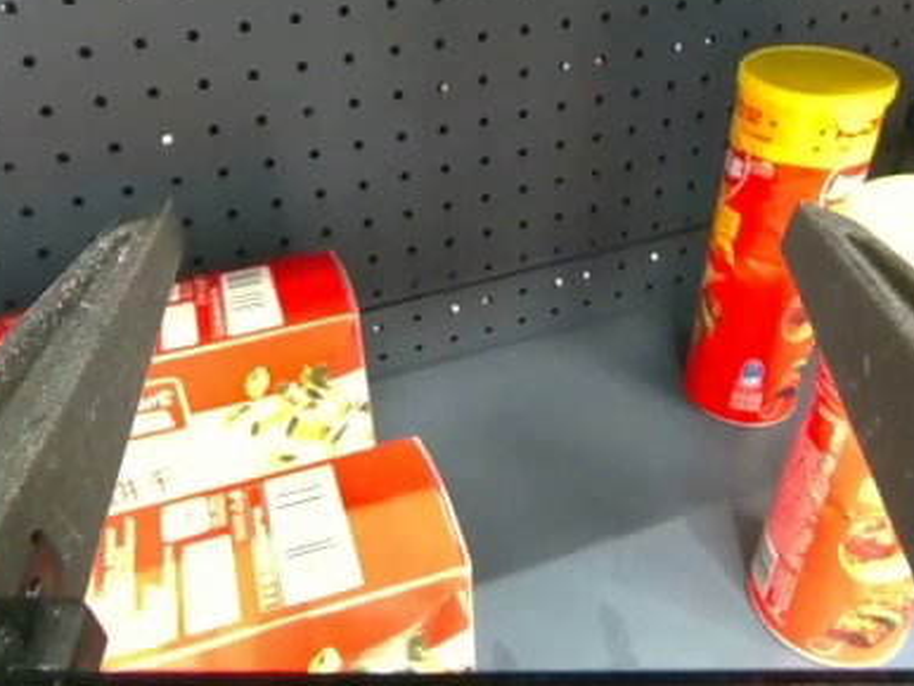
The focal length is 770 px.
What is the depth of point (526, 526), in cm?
40.5
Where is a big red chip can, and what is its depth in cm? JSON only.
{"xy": [813, 91], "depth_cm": 36.1}
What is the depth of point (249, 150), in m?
0.46
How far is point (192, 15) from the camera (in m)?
0.41
